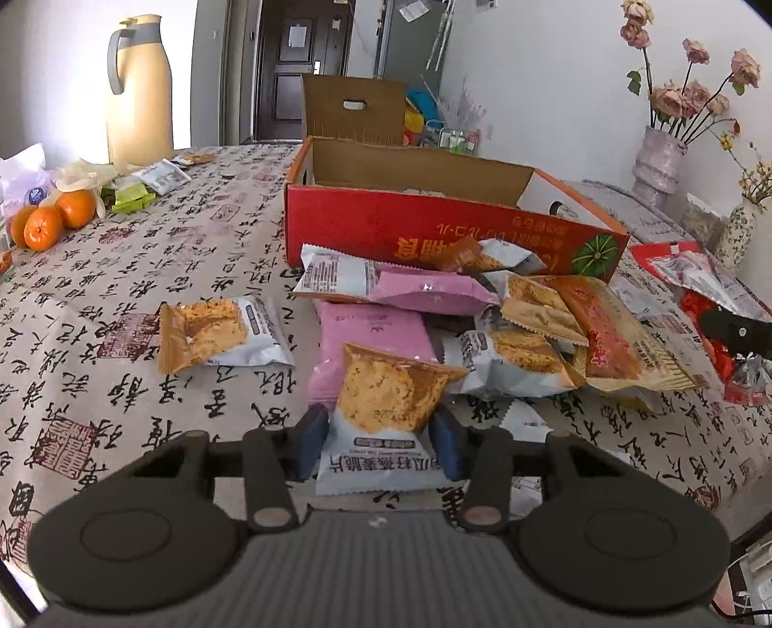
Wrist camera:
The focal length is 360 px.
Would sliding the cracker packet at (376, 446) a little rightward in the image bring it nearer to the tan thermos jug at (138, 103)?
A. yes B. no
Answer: B. no
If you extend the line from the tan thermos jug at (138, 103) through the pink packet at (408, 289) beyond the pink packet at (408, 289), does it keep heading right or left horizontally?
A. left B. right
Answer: B. right
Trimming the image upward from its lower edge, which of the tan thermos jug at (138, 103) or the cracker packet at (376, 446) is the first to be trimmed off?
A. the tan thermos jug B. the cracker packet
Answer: B. the cracker packet
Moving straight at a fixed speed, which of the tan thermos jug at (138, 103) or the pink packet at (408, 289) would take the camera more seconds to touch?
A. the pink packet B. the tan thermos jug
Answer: B. the tan thermos jug
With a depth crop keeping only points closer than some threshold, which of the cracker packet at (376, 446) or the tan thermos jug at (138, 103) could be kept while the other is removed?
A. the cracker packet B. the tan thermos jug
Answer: A. the cracker packet
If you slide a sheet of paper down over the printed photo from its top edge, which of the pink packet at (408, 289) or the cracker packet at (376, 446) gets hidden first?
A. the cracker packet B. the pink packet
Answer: B. the pink packet
